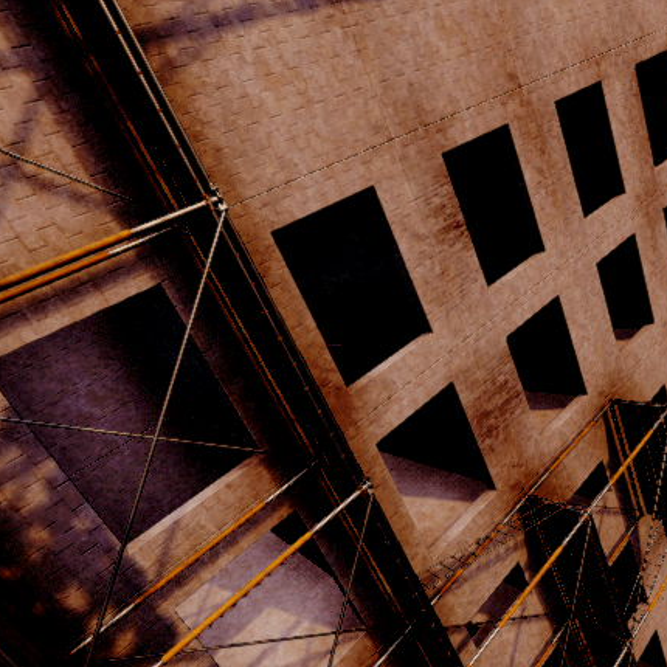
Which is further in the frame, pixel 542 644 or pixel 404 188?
pixel 542 644

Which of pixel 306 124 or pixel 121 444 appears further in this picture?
pixel 121 444

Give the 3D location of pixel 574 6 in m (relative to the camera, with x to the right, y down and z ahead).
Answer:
(5.75, -7.65, 11.92)

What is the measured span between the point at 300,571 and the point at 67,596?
21.0 feet

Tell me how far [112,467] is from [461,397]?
989cm

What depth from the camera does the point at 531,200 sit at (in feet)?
36.3

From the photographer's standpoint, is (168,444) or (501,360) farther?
(168,444)

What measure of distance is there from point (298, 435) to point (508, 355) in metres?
5.38

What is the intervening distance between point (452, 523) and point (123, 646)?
6.86m

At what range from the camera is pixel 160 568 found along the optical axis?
22.8 feet

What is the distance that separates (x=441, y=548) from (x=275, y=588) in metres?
4.41

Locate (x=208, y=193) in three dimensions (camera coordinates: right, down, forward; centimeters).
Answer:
(-130, -148, 575)

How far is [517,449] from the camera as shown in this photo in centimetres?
1078

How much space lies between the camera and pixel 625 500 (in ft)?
43.4

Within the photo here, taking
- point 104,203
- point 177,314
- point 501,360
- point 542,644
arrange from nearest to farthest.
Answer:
point 104,203 < point 177,314 < point 501,360 < point 542,644

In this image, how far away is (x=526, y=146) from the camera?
36.1 feet

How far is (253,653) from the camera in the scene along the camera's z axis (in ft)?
32.7

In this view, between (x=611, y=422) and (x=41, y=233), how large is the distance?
1333cm

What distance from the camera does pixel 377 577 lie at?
8477 millimetres

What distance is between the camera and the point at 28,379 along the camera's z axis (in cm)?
1331

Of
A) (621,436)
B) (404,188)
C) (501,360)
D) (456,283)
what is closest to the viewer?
(404,188)

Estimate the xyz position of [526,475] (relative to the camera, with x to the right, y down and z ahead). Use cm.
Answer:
(455, 334, 1094)

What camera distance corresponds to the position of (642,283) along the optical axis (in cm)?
1380
